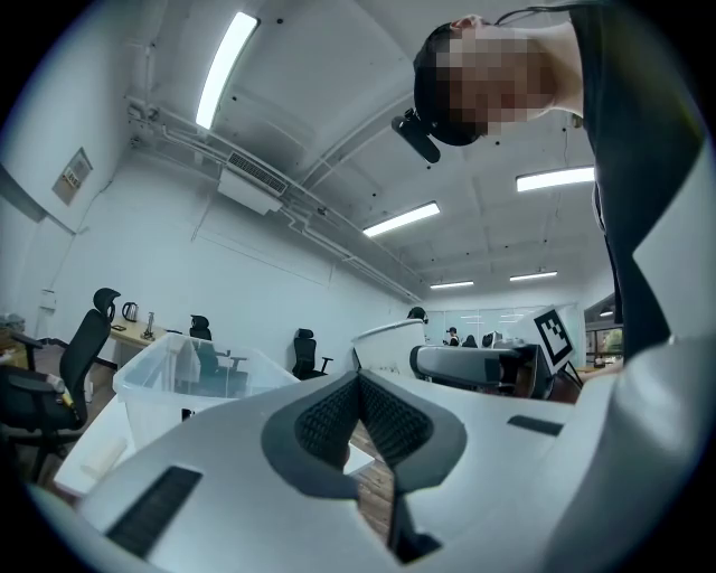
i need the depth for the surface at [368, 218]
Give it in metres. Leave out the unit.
3.49
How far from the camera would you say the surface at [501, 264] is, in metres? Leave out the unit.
4.25
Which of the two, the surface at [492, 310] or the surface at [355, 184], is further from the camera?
surface at [492, 310]
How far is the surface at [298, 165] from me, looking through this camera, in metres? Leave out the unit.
2.15
